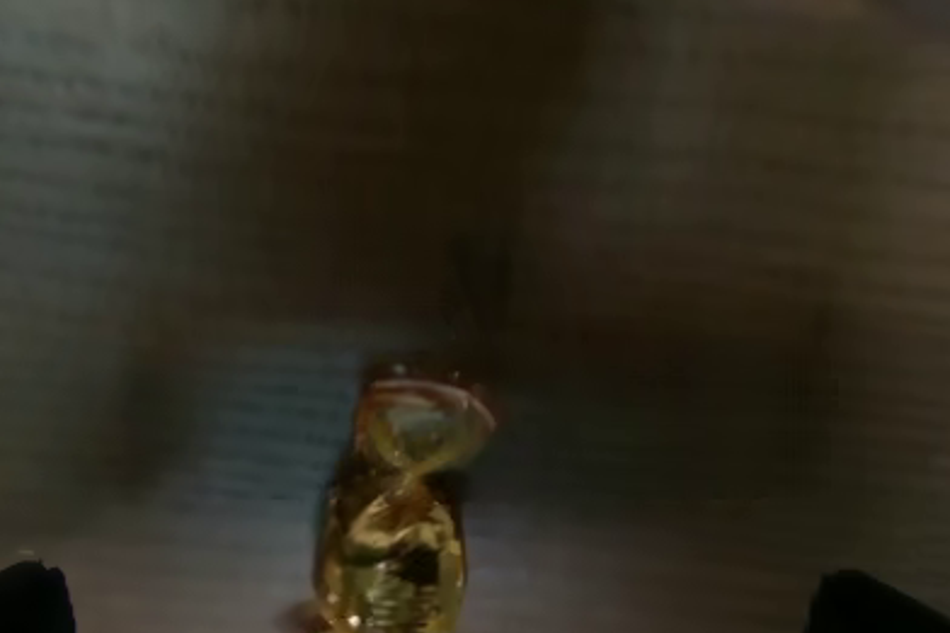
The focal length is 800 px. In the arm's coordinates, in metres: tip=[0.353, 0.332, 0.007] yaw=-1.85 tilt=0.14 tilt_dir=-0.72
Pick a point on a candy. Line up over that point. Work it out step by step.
Candy: at (386, 551)
Where the gripper would land: (446, 545)
Error right in the image ≈ -0.008 m
Error up in the image ≈ 0.000 m
Image right, in the arm's axes = (cos(yaw), sin(yaw)) = (cos(-1.85), sin(-1.85)) = (-0.276, -0.961)
Image up, in the arm's axes = (-sin(yaw), cos(yaw)) = (0.961, -0.276)
Move = error right × image right + error up × image up = -0.008 × (-0.276, -0.961) + 0.000 × (0.961, -0.276) = (0.002, 0.008) m
New position = tip + move = (0.353, 0.332) + (0.002, 0.008) = (0.355, 0.340) m
Length of the move = √(0.002² + 0.008²) = 0.008 m
Lined up before the move (within 0.02 m)? 0.008 < 0.02, so yes
